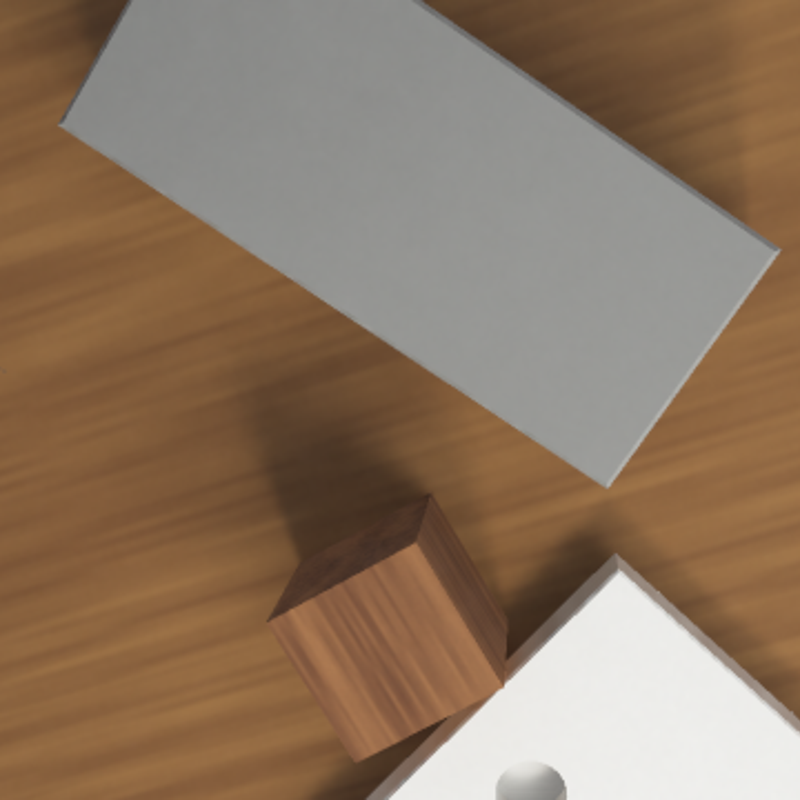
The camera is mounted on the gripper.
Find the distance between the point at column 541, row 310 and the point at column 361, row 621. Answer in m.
roughly 0.058 meters
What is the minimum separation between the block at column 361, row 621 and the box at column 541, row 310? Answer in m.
roughly 0.024 meters
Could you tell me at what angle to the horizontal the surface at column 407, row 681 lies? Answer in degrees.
roughly 0°
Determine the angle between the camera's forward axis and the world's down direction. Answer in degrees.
roughly 14°
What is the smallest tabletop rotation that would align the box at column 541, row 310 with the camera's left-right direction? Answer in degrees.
roughly 33°
